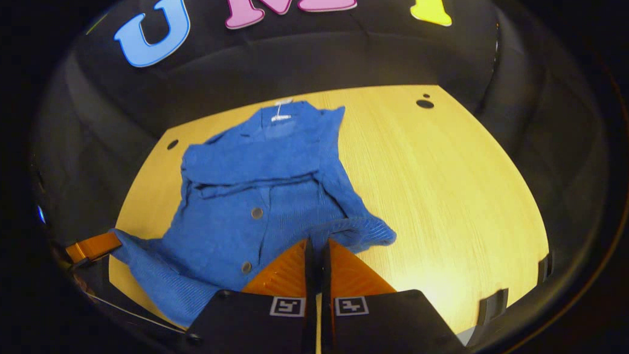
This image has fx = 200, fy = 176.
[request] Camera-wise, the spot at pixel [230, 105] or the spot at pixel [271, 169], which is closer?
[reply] The spot at pixel [271, 169]
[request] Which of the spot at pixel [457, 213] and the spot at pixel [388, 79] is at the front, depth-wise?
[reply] The spot at pixel [457, 213]
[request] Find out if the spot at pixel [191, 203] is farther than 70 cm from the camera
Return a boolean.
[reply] False
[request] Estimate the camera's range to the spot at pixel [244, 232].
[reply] Approx. 28.6 cm
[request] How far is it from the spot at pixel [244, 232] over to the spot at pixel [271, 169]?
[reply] Approx. 13.6 cm
